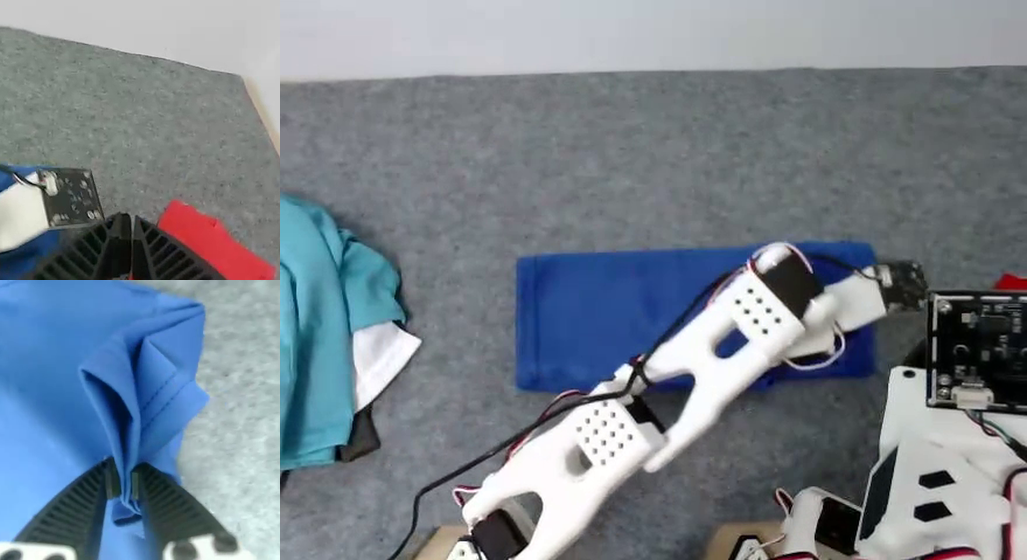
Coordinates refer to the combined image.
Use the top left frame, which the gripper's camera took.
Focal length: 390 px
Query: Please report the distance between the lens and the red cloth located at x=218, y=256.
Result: The red cloth located at x=218, y=256 sits about 41.3 centimetres away.
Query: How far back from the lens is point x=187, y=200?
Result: Its depth is about 47.9 centimetres.
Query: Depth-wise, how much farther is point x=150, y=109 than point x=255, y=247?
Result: About 7.5 centimetres.
